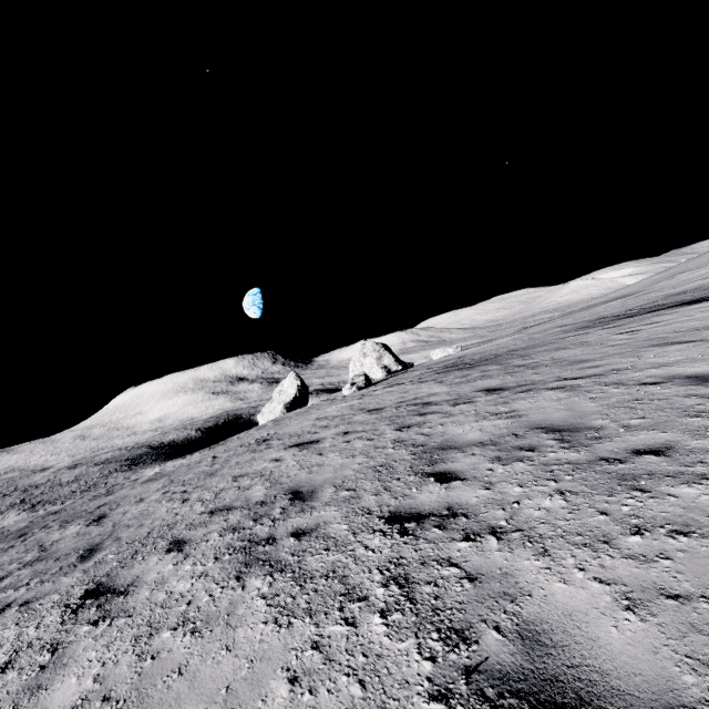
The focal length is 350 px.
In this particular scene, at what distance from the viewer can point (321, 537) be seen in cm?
415

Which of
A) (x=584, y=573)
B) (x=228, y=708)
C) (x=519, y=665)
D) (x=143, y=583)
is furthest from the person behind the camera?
(x=143, y=583)

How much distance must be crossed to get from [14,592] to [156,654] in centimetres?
451

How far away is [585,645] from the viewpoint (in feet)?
6.82

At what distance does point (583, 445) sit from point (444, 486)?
183 centimetres

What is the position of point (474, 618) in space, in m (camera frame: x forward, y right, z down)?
(2.48, 0.84, 1.85)

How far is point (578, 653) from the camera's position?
2.05 meters

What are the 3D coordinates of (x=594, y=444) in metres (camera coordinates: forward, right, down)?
(4.44, 3.00, 1.13)

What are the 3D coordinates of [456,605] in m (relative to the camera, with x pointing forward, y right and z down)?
(2.63, 0.76, 1.86)

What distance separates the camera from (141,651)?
3.17 metres

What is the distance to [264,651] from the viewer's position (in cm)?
272

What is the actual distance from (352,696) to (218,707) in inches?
37.4

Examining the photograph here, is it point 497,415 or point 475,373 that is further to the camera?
point 475,373

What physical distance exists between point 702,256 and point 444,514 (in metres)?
50.7

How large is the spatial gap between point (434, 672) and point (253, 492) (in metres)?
5.37

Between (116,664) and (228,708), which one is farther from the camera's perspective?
(116,664)

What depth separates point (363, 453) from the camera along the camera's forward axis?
278 inches

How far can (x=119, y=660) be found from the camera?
3145 millimetres

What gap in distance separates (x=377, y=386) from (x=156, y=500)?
55.9ft

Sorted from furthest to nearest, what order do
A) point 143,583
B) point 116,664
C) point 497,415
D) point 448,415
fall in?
point 448,415 → point 497,415 → point 143,583 → point 116,664

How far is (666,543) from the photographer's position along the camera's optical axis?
262 centimetres

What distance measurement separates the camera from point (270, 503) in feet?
19.4

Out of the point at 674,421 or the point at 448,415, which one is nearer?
the point at 674,421
